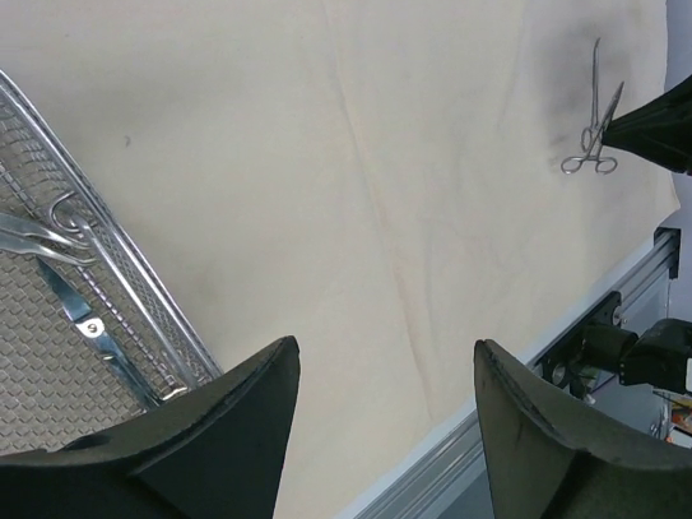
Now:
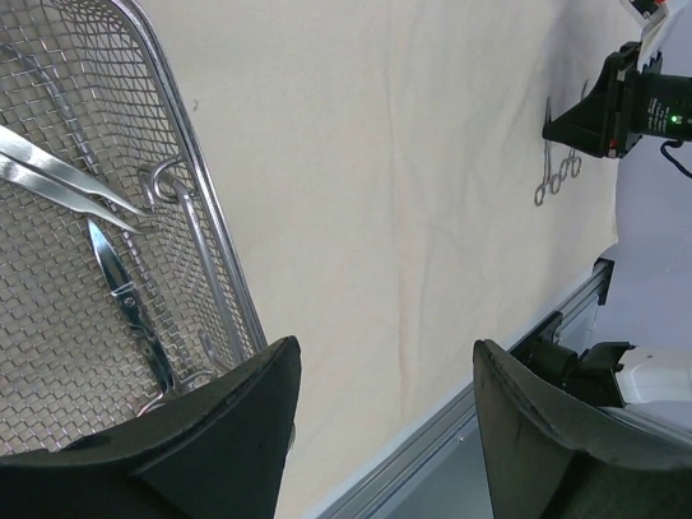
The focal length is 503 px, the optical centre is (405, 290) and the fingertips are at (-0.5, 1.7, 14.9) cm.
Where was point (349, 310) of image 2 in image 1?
[340, 314]
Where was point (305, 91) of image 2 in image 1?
[241, 108]
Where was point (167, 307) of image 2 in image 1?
[136, 330]
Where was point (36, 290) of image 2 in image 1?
[2, 327]
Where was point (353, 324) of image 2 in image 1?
[348, 328]
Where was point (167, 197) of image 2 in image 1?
[69, 228]
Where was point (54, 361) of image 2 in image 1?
[31, 389]
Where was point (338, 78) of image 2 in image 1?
[277, 90]
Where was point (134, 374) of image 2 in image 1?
[114, 395]
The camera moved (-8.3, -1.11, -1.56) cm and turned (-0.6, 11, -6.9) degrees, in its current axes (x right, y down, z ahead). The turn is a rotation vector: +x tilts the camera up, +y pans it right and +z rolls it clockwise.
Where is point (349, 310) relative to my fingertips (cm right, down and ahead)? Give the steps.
Same point in image 1: (340, 314)
Lens distortion: small
Corrected for the turn = (340, 314) rotated by (0.6, -11, 6.9) degrees = (236, 295)
Disparity in x = 236 - 349 = -113 px
Pixels from centre = 236 - 405 = -169 px
Depth = (focal length × move right - pixels from centre × move ahead) / disparity = (503 × (-8.3) - (-169) × (-1.56)) / (-113) = (-4174.9 - 263.64) / (-113) = -4438.54 / (-113) = 39.3 cm
Right of the camera = (x - centre x) × depth / focal length = (349 - 405) × 39.3 / 503 = -4.4 cm
Down from the camera = (y - centre y) × depth / focal length = (310 - 290) × 39.3 / 503 = 1.6 cm
Offset = (right, down, depth) - fingertips = (-4.4, 1.6, 39.3) - (-0.5, 1.7, 14.9) = (-3.9, -0.1, 24.4) cm
Would the fingertips close on that exact spot? no
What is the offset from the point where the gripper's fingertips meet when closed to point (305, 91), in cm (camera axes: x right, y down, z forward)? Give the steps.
Same point in image 1: (241, 108)
Lens distortion: small
Corrected for the turn = (241, 108) rotated by (0.6, -11, 6.9) degrees = (151, 60)
Disparity in x = 151 - 305 = -154 px
Pixels from centre = 151 - 405 = -254 px
Depth = (focal length × move right - pixels from centre × move ahead) / disparity = (503 × (-8.3) - (-254) × (-1.56)) / (-154) = (-4174.9 - 396.24) / (-154) = -4571.14 / (-154) = 29.7 cm
Right of the camera = (x - centre x) × depth / focal length = (305 - 405) × 29.7 / 503 = -5.9 cm
Down from the camera = (y - centre y) × depth / focal length = (91 - 290) × 29.7 / 503 = -11.8 cm
Offset = (right, down, depth) - fingertips = (-5.9, -11.8, 29.7) - (-0.5, 1.7, 14.9) = (-5.4, -13.5, 14.8) cm
Would the fingertips close on that exact spot? no
